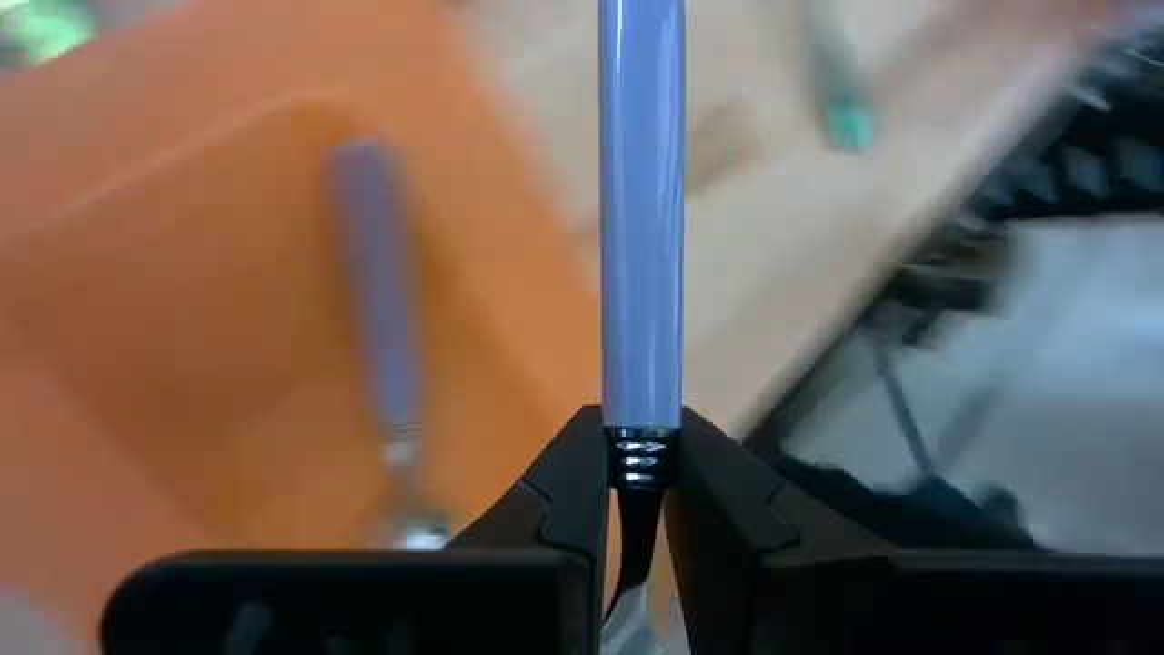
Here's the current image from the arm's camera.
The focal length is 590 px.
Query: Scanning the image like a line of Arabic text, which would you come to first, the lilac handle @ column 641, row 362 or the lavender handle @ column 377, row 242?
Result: the lilac handle
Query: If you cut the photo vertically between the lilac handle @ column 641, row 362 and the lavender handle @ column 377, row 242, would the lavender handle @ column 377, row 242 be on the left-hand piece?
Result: yes
